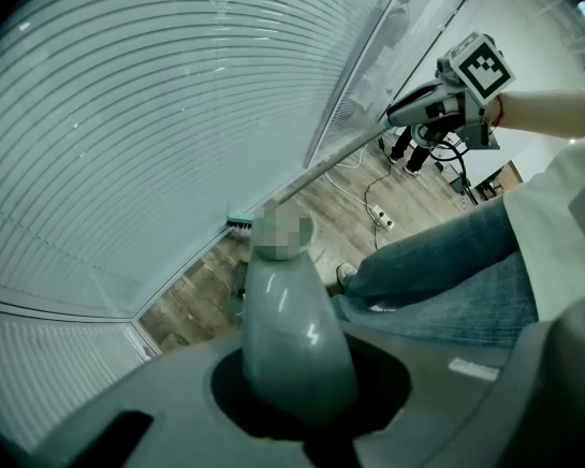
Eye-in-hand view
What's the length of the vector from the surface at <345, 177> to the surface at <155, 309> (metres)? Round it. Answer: 1.39 metres
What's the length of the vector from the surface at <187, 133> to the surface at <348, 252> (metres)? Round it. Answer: 0.87 metres
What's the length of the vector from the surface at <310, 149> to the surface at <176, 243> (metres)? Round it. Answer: 0.86 metres
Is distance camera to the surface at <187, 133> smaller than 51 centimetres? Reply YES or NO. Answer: YES
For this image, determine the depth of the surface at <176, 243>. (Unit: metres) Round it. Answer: 0.51 metres
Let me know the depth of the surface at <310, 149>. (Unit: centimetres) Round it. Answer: 92 centimetres
